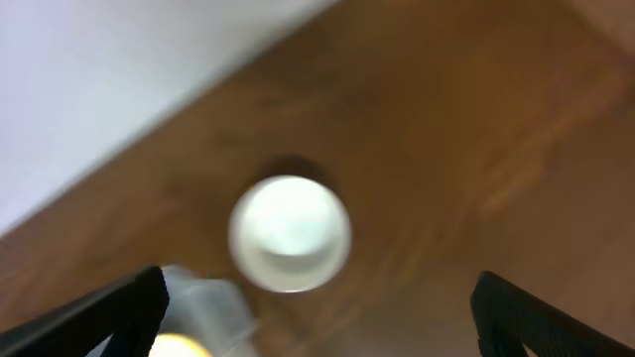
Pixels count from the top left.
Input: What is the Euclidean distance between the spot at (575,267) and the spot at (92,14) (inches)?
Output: They're about 20.2 inches apart.
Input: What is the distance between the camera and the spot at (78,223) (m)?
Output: 0.423 metres.
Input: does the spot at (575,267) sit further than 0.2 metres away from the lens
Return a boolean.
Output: true
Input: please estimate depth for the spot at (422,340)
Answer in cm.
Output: That's 34.5 centimetres.
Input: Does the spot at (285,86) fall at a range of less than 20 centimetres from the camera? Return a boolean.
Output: false
